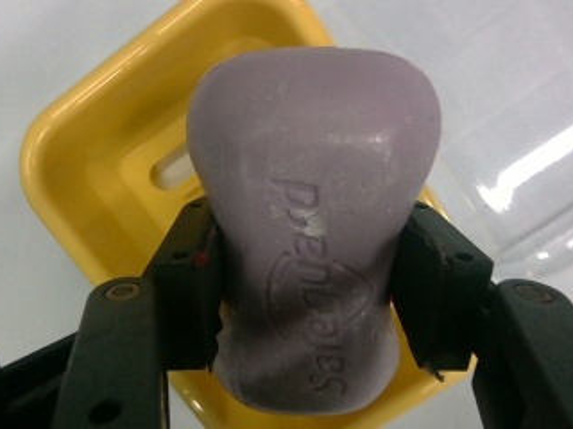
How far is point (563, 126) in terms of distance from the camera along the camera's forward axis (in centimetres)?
14.0

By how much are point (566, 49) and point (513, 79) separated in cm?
2.0

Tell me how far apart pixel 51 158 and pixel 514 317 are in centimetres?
11.0

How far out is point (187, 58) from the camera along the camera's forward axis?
0.103 m

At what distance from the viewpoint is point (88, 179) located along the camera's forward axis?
11.5 cm

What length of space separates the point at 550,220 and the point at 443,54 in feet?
0.238

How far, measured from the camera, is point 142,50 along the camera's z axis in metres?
0.091

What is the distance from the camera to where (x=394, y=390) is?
4.64 inches

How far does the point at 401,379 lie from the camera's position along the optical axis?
119mm

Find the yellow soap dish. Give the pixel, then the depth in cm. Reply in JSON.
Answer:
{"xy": [81, 168], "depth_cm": 11.2}

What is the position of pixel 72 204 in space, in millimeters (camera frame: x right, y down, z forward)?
(-60, -3, 105)

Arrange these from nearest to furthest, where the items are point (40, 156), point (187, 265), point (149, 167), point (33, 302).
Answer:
1. point (187, 265)
2. point (40, 156)
3. point (149, 167)
4. point (33, 302)

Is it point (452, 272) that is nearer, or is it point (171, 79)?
point (452, 272)

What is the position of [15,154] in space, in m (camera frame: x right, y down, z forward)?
(-0.098, -0.022, 0.134)

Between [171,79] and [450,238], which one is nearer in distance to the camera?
[450,238]

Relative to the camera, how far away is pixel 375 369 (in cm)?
8.7

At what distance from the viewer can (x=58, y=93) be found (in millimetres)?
131

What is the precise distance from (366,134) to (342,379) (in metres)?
0.053
